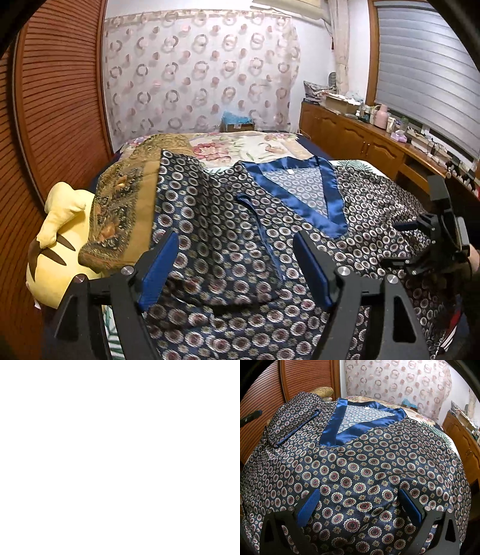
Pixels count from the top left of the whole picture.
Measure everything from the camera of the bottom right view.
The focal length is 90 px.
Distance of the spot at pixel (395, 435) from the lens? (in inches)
6.8 inches.
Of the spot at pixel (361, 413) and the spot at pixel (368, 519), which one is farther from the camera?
The spot at pixel (361, 413).
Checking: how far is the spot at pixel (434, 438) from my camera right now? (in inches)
6.9 inches.
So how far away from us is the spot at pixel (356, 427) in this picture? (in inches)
7.1 inches.
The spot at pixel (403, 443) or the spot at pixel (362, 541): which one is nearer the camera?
The spot at pixel (362, 541).
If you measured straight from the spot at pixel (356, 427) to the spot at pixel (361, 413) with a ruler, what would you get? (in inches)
3.2 inches.
